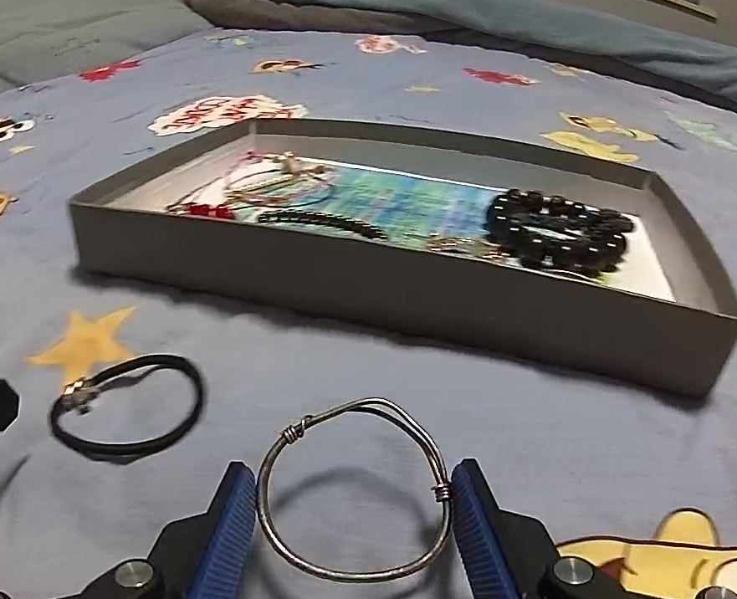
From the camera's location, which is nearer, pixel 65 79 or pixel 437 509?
pixel 437 509

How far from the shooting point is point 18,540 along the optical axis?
12.4cm

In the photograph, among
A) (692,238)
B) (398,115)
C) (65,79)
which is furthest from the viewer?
(65,79)

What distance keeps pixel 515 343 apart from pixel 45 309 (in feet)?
0.677

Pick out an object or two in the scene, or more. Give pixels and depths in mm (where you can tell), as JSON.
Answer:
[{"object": "wire bangle", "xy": [355, 493]}, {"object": "box", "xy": [406, 296], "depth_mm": 182}]

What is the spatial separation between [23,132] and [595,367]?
61.7cm

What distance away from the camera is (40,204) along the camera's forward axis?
0.323 meters

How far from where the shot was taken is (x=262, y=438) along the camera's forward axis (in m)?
0.152

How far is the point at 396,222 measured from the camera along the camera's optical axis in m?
0.282

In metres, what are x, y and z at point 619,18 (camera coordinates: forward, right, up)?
(1.036, 0.624, 0.712)

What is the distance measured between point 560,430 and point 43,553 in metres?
0.169

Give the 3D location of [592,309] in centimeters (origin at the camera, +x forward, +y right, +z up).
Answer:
(16.1, 7.5, -0.2)

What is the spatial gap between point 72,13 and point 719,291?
118.7 cm

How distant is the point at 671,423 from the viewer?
0.507 feet

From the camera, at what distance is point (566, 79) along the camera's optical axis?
83.8cm

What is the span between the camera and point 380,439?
15.1 cm

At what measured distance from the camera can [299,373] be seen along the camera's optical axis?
0.174m

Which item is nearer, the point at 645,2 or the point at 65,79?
the point at 65,79
